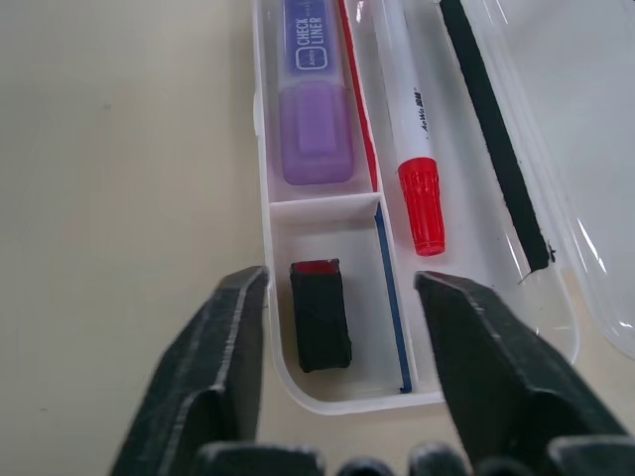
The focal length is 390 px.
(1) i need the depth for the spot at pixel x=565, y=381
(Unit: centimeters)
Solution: Approximately 5.8 centimeters
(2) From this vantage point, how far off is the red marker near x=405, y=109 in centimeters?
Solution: Approximately 14.1 centimeters
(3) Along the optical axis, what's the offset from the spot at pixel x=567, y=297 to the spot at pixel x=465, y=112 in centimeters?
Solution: Approximately 3.3 centimeters
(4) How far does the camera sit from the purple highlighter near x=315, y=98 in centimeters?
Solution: Approximately 13.9 centimeters
